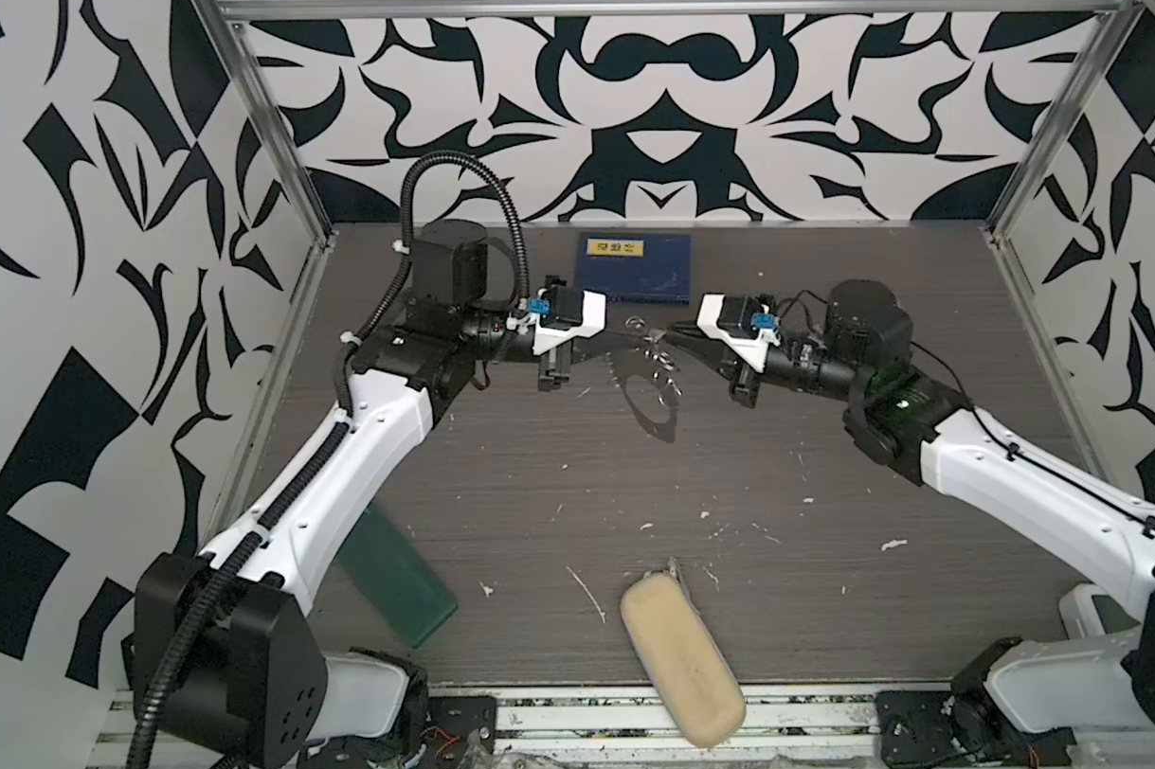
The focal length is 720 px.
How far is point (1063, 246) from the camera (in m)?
1.109
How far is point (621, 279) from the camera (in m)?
1.147
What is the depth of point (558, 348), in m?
0.642
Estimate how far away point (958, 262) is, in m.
1.216
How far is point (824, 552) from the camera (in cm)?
88.1
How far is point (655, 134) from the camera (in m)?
1.135
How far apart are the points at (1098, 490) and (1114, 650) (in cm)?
13.4
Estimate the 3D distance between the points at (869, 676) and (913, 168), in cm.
78.4
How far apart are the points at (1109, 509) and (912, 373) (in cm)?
19.3
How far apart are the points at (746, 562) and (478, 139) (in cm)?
74.1
